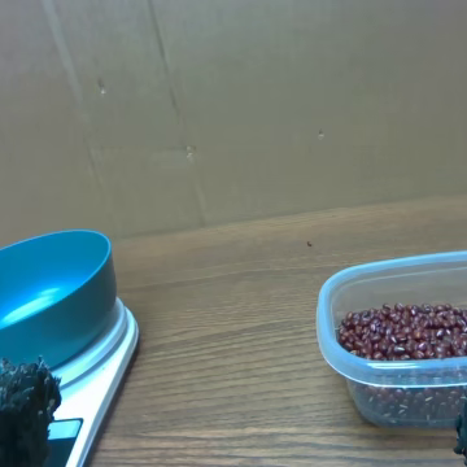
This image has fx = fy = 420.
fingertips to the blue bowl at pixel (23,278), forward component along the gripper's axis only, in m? 0.295
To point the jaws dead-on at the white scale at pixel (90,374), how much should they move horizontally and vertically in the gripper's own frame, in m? left: 0.149 / down: 0.182
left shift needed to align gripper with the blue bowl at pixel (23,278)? yes
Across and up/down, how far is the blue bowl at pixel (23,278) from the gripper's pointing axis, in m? left: 0.249 / down: 0.149
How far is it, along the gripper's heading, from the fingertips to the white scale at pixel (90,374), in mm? 196
